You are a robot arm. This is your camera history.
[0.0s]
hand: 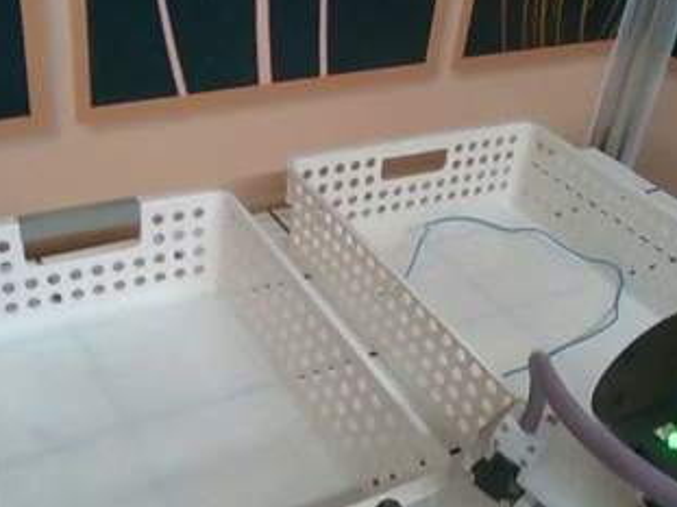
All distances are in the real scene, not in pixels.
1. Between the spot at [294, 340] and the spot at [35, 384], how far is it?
About 16.4 centimeters.
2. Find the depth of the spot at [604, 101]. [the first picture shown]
About 94.3 centimeters.
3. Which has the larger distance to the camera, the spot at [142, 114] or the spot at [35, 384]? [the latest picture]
The spot at [142, 114].
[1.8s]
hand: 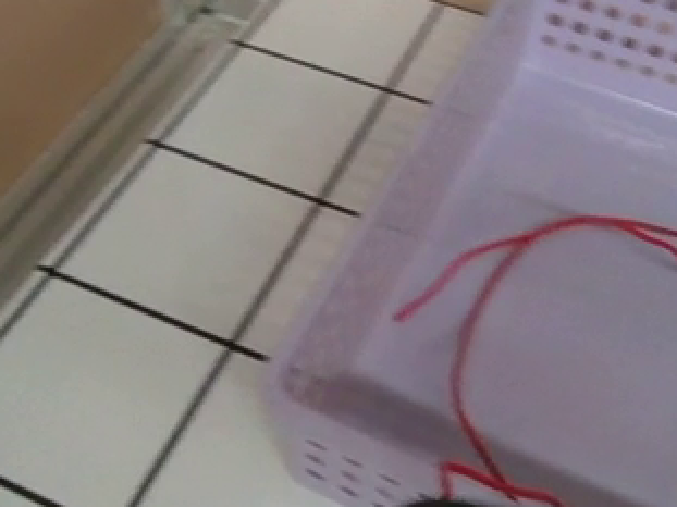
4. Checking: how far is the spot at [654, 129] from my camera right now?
About 49.9 centimeters.
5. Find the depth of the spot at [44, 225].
About 45.0 centimeters.
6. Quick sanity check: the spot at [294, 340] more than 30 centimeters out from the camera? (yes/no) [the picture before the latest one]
Yes.
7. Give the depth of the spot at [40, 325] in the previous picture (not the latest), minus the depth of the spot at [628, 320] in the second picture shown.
16.4 centimeters.
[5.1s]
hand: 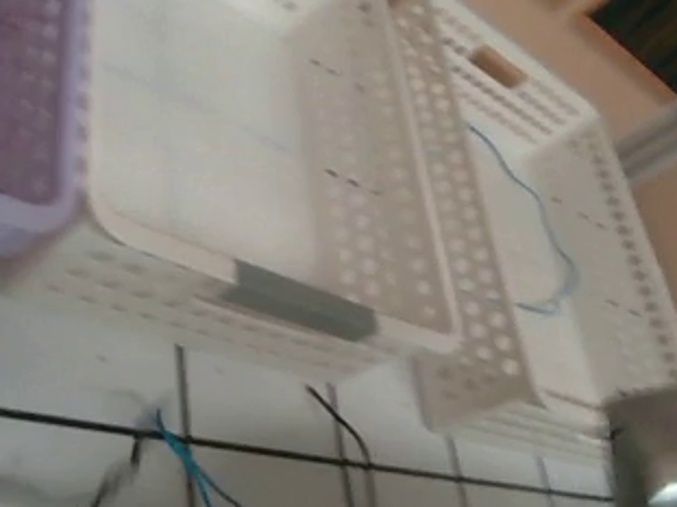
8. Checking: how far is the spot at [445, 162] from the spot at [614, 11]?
About 34.7 centimeters.
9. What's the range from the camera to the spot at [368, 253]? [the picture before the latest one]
About 35.4 centimeters.
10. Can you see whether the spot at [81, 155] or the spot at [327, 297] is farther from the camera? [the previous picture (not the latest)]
The spot at [81, 155].
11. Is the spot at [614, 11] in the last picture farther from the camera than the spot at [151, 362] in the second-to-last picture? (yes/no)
Yes.
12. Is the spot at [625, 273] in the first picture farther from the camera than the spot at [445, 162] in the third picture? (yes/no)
Yes.
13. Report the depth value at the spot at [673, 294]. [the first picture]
About 67.1 centimeters.
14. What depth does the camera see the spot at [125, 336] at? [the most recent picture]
About 38.1 centimeters.
